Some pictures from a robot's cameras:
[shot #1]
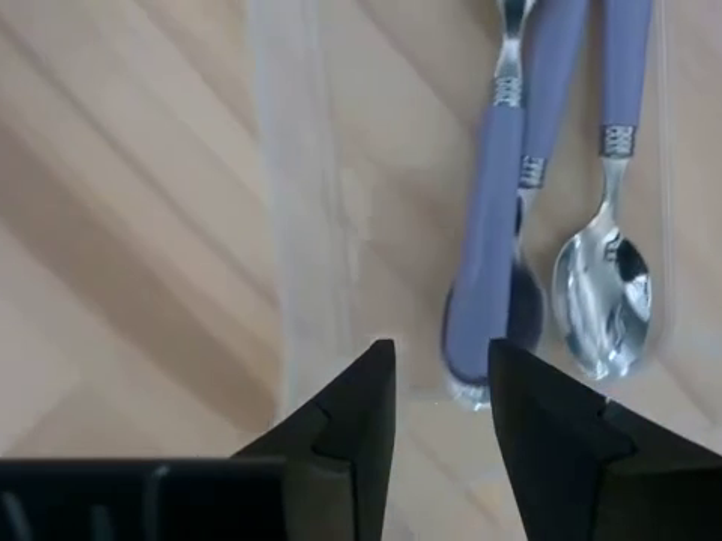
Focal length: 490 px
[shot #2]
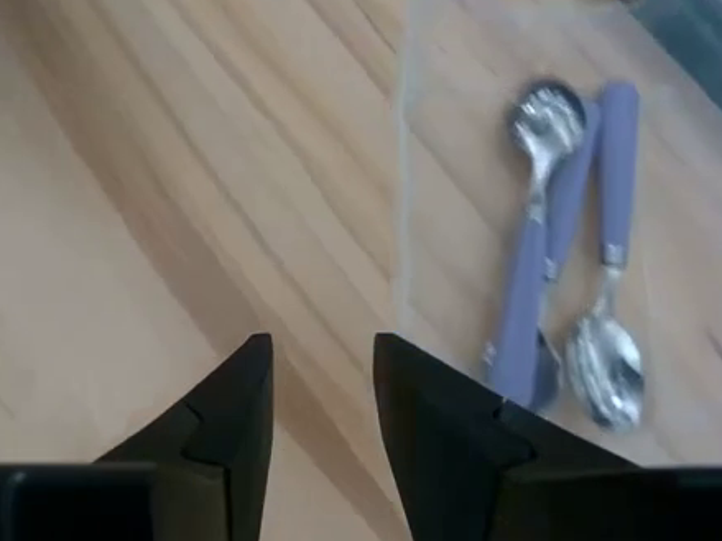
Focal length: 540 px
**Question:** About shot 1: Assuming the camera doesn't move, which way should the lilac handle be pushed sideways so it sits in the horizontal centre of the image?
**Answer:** left

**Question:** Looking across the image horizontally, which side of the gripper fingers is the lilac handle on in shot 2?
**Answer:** right

